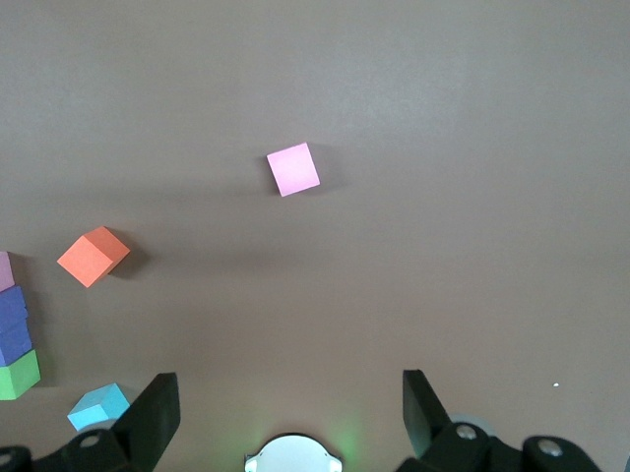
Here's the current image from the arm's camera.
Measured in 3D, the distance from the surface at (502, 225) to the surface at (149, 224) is 0.585 metres.
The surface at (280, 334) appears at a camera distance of 0.679 metres.
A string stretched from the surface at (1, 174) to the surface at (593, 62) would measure 0.932 metres.
